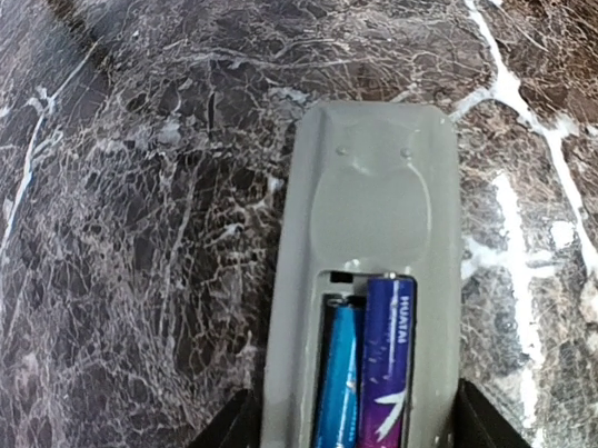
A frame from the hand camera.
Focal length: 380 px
Measure how far the purple-blue battery at (391, 295) is from the gripper's fingertips. (in cm) Answer: 3.6 cm.
Measure how far the blue battery at (337, 428) is from the gripper's fingertips. (in cm) Answer: 1.6 cm.
